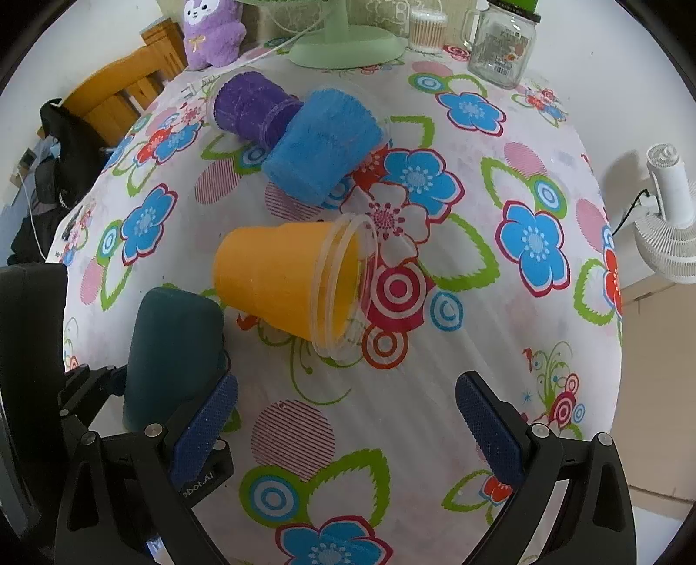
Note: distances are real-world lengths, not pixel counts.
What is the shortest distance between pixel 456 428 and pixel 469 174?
0.206 m

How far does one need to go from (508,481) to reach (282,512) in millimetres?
164

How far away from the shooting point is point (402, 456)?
15.2 centimetres

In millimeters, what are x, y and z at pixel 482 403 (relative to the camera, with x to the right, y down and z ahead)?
(51, 39, 85)

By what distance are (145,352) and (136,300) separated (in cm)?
10.8

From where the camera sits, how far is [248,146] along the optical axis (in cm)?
22.9

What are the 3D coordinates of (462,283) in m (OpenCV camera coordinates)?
(0.083, -0.010, 0.178)

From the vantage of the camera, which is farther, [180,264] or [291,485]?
[180,264]

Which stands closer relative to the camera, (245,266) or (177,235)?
(245,266)

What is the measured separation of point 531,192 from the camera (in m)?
0.194

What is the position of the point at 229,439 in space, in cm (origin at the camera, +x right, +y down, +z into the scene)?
(-8.5, 10.3, 16.2)

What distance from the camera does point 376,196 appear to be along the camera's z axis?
0.661ft

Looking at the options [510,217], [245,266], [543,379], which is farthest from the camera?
[510,217]

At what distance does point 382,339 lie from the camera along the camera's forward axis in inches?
6.82

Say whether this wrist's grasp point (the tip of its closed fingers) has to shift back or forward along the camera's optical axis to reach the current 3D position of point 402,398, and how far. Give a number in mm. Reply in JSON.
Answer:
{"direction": "forward", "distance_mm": 33}

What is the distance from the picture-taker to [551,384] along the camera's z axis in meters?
0.152

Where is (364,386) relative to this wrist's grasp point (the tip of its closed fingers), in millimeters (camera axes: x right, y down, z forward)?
(11, 21, 37)

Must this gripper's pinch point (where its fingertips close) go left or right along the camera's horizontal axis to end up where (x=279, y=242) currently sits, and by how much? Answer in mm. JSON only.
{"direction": "left", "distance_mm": 34}

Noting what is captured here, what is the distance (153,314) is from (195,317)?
0.031 meters

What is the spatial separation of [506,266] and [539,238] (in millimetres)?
51

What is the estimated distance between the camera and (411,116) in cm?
22.5

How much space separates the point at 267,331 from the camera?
0.592 ft

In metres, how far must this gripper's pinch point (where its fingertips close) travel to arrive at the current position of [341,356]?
0.043

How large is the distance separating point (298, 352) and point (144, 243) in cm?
20.0

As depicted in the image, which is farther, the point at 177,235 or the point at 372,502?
the point at 177,235

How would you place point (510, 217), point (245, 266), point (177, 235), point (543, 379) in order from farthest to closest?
point (177, 235) → point (510, 217) → point (543, 379) → point (245, 266)

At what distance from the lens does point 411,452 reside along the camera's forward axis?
152 mm
